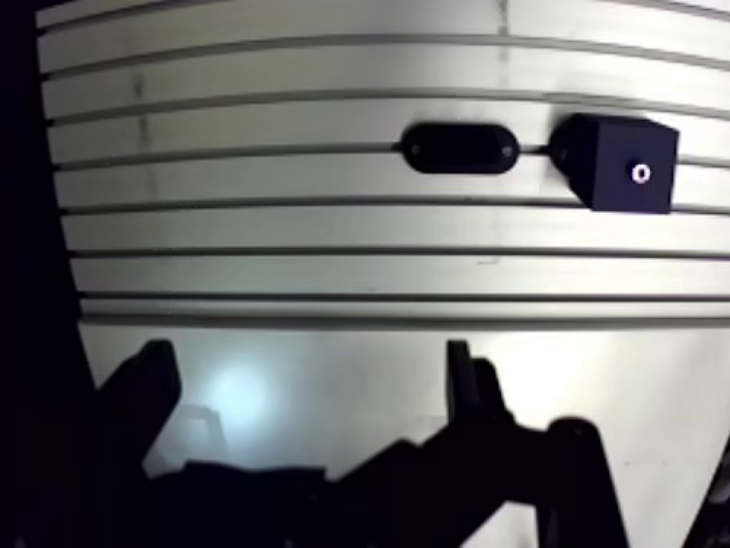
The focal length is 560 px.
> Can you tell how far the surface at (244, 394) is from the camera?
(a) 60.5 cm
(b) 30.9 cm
a
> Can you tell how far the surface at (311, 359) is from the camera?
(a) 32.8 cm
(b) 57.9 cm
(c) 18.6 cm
b
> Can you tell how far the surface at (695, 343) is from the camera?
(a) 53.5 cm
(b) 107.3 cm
a
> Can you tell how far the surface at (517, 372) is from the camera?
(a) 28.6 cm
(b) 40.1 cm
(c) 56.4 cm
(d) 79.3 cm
c
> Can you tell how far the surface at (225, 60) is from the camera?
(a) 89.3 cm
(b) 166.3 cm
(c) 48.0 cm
c
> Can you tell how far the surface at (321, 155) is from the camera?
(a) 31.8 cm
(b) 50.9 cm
b
